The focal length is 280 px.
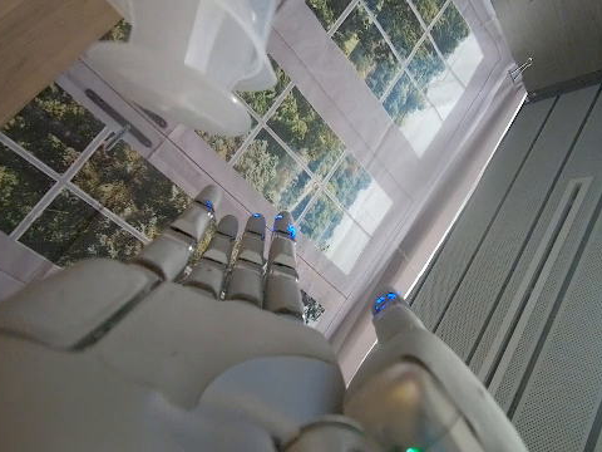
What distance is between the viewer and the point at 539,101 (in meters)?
1.88

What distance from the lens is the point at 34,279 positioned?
18.03 inches

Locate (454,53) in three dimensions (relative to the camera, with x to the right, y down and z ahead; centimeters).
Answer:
(44.8, -46.5, 85.8)

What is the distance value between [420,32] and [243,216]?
67.7cm

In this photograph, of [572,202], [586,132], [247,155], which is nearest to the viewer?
[247,155]

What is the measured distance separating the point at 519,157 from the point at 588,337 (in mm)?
1023

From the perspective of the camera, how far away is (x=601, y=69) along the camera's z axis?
1.68 m

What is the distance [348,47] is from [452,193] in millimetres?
500

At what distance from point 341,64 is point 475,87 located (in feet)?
1.59

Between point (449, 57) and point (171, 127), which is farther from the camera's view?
point (449, 57)

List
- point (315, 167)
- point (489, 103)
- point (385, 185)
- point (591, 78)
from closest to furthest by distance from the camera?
point (315, 167)
point (385, 185)
point (489, 103)
point (591, 78)

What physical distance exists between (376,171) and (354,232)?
0.540ft

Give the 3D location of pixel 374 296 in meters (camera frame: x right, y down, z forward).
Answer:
(0.203, 0.183, 0.785)

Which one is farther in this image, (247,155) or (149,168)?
(247,155)

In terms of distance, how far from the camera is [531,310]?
3.882 feet

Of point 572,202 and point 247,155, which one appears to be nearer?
point 247,155

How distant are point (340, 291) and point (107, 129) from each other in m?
0.60

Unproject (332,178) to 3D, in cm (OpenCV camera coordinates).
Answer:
(7.8, -10.7, 70.7)

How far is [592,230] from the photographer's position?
1242 mm

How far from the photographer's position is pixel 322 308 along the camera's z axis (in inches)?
28.26

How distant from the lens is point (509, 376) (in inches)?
42.81

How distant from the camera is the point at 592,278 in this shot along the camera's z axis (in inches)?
44.77

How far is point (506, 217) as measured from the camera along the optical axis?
59.87 inches
